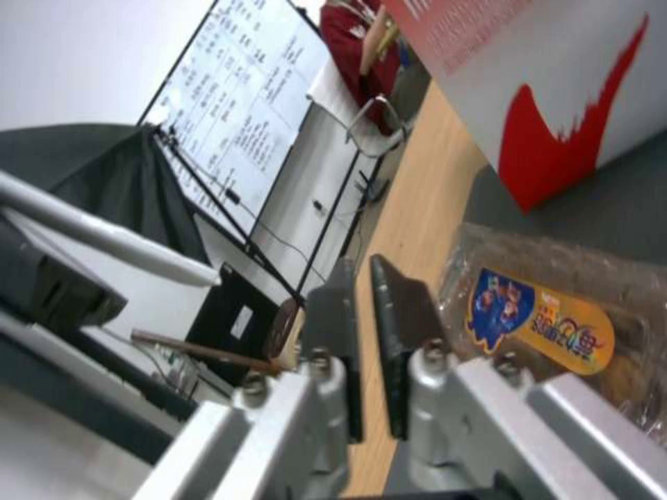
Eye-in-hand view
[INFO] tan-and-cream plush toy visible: 0
[INFO] box position in the image: (x=556, y=326)
[INFO] the surface at (x=143, y=103) distance to camera (cm): 222
